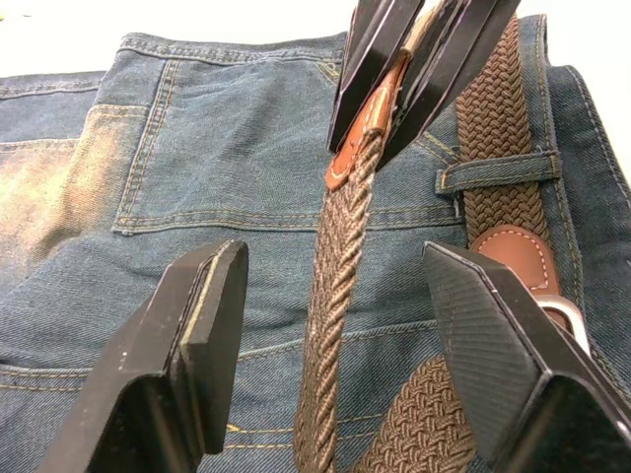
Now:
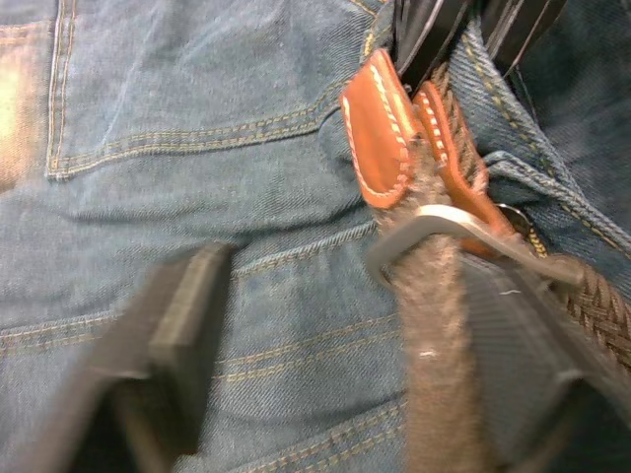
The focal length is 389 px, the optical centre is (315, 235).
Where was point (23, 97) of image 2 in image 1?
[109, 162]
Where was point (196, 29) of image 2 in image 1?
[269, 134]
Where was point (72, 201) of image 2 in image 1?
[134, 256]
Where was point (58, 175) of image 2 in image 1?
[124, 232]
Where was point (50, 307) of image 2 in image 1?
[94, 354]
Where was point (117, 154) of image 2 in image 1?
[187, 223]
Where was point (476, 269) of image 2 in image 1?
moved
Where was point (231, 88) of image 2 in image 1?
[295, 184]
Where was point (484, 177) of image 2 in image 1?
moved
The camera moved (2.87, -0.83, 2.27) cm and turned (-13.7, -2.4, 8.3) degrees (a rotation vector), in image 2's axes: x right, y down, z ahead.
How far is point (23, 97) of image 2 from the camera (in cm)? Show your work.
Match in image 1: (109, 162)
Lens distortion: small
Corrected for the turn = (109, 162) rotated by (13.7, 2.4, -8.3) degrees = (101, 94)
Parallax in x = 101 − 23 = 78 px
Pixels from centre = 101 − 315 = -214 px
Depth = (focal length × move right − pixels from centre × move ahead) ÷ parallax = (389 × 2.87 − (-214) × 2.27) ÷ 78 = (1116.43 − (-485.78)) ÷ 78 = 1602.21 ÷ 78 = 20.5 cm
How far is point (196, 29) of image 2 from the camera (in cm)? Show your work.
Match in image 1: (269, 134)
Lens distortion: small
Corrected for the turn = (269, 134) rotated by (13.7, 2.4, -8.3) degrees = (259, 35)
Parallax in x = 259 − 196 = 63 px
Pixels from centre = 259 − 315 = -56 px
Depth = (focal length × move right − pixels from centre × move ahead) ÷ parallax = (389 × 2.87 − (-56) × 2.27) ÷ 63 = (1116.43 − (-127.12)) ÷ 63 = 1243.55 ÷ 63 = 19.7 cm
